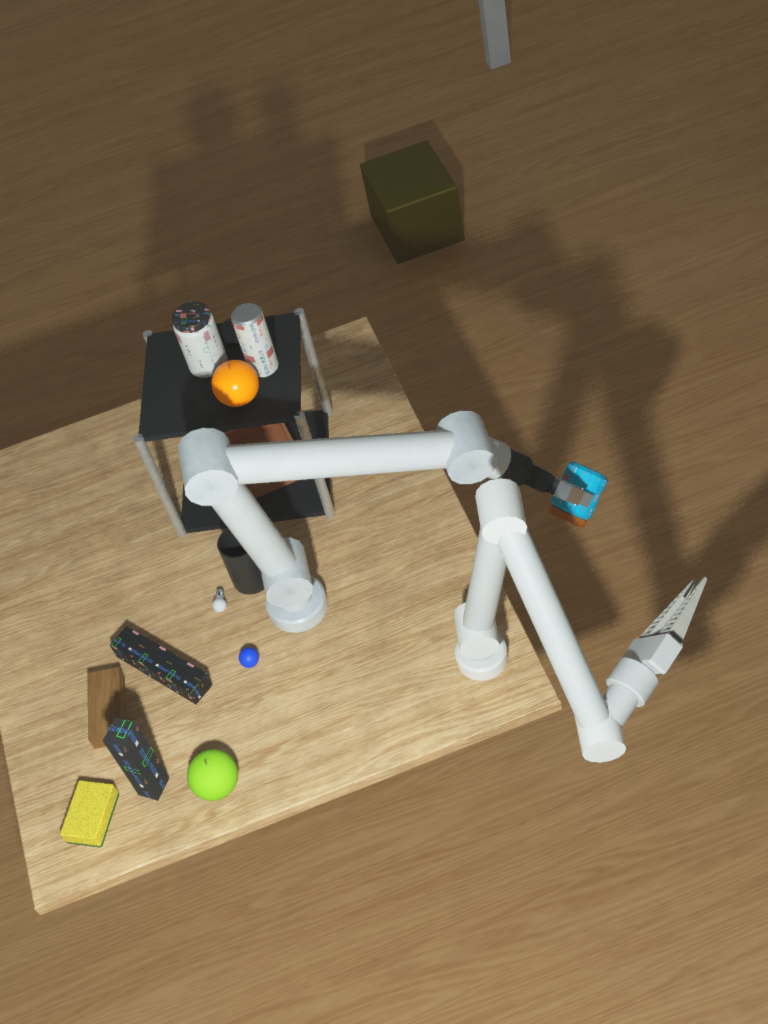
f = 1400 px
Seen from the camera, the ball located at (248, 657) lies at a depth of 236cm.
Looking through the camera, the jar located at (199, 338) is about 236cm away.
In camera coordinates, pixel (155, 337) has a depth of 252cm.
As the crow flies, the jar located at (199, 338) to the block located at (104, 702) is 63cm.
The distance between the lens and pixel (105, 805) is 223cm.
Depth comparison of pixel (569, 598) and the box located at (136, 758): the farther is pixel (569, 598).
